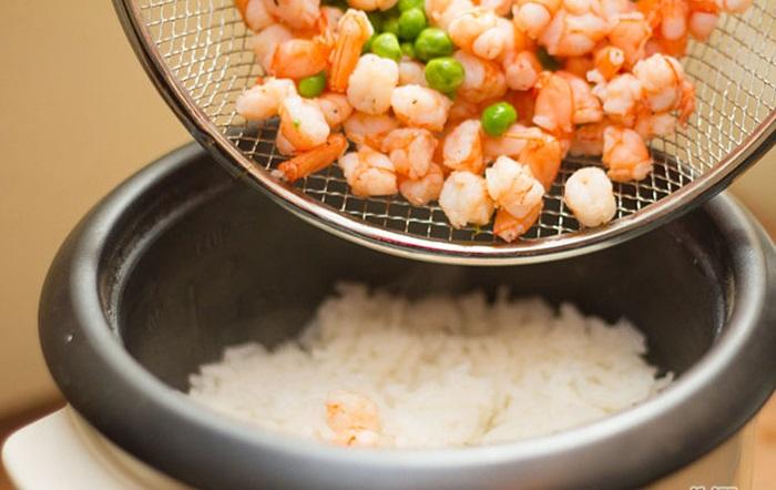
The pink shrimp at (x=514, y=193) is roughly 1.5 centimetres across.
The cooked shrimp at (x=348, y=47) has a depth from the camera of 47.1 centimetres.
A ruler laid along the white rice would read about 16.2 centimetres.
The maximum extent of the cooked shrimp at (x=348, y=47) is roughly 2.6 centimetres.
